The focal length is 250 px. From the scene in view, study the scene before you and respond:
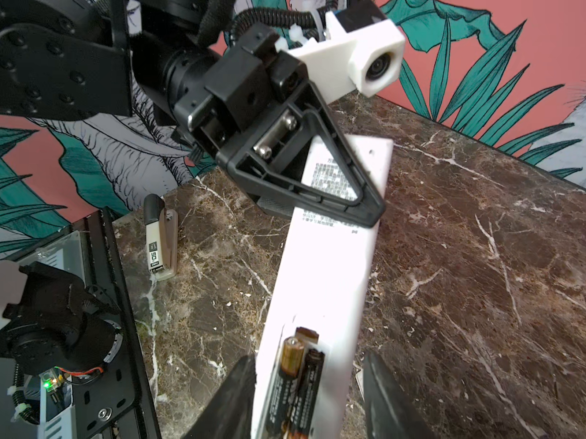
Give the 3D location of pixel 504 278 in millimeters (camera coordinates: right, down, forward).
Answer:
(301, 79, 329)

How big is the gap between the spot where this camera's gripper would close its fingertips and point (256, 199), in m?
0.104

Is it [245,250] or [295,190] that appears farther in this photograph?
[245,250]

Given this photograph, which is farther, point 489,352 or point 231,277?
point 231,277

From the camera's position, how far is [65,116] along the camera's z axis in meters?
0.157

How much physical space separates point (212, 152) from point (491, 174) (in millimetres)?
516

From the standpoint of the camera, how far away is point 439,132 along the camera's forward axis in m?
0.540

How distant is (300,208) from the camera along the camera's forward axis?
0.461 ft

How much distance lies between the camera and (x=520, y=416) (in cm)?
24.2

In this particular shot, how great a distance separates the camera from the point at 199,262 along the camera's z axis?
1.444ft

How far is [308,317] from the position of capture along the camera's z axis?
0.123 metres

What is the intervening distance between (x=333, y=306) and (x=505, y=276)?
1.155 feet

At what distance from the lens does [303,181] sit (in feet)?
0.479

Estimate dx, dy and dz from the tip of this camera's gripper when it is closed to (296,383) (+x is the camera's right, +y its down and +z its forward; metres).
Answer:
(-0.003, 0.018, 0.019)

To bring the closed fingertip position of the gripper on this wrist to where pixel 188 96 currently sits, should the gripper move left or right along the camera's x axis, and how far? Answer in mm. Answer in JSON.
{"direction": "left", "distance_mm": 55}

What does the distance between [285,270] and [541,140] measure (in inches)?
23.19

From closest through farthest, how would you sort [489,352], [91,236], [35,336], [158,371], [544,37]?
[35,336]
[489,352]
[158,371]
[544,37]
[91,236]

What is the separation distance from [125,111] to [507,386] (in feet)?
1.430

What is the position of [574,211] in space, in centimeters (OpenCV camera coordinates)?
(45.4, -1.3, 36.9)

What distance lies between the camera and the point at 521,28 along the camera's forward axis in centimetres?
40.3

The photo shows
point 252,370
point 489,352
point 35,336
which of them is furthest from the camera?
point 489,352

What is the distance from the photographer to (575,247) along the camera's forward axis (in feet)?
1.102

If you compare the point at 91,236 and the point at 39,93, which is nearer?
the point at 39,93

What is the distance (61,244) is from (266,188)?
599 mm

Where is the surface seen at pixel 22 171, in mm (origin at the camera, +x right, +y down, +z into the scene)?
(-477, -80, 470)

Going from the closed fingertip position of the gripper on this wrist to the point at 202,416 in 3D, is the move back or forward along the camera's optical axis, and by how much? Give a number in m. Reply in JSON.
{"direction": "back", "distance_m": 0.029}

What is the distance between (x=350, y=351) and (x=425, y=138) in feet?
1.800
